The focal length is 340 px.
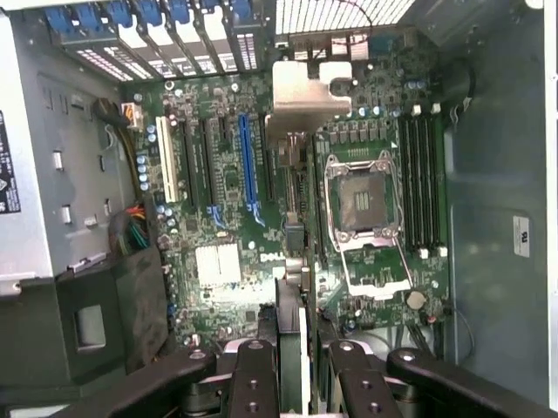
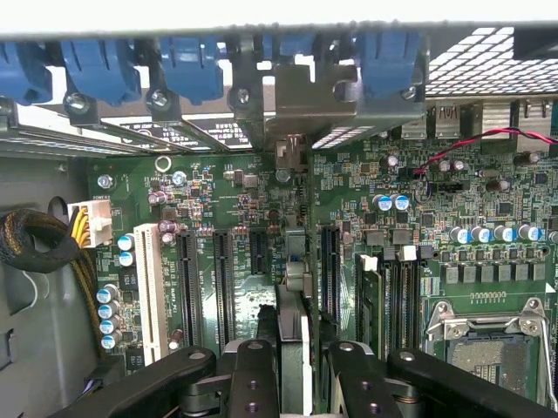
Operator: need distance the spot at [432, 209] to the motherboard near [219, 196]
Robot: The spot at [432, 209] and the motherboard near [219, 196] are 12.3 cm apart.
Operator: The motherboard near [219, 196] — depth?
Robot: As far as I can tell, the motherboard near [219, 196] is 19.5 cm from the camera.
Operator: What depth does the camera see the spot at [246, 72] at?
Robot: From the lens, the spot at [246, 72] is about 8.3 cm away.
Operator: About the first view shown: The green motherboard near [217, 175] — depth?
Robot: The camera sees the green motherboard near [217, 175] at a depth of 35.9 cm.
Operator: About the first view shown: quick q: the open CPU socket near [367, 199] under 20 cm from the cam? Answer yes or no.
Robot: no
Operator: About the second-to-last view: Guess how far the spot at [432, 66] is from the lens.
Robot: The spot at [432, 66] is at a depth of 35.3 cm.
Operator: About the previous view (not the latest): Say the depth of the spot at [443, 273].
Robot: The z-distance from the camera to the spot at [443, 273] is 37.4 cm.
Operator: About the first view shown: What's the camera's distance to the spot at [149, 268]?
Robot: The camera sees the spot at [149, 268] at a depth of 31.6 cm.
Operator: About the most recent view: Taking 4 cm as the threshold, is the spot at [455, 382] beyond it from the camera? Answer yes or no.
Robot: yes
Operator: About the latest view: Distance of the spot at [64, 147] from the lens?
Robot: The distance between the lens and the spot at [64, 147] is 13.4 cm.
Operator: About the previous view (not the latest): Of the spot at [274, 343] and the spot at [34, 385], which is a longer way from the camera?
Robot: Of the spot at [274, 343] and the spot at [34, 385], the camera is farther from the spot at [34, 385].
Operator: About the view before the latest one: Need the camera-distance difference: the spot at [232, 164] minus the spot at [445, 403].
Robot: The depth gap between the spot at [445, 403] and the farther spot at [232, 164] is 27.2 cm.
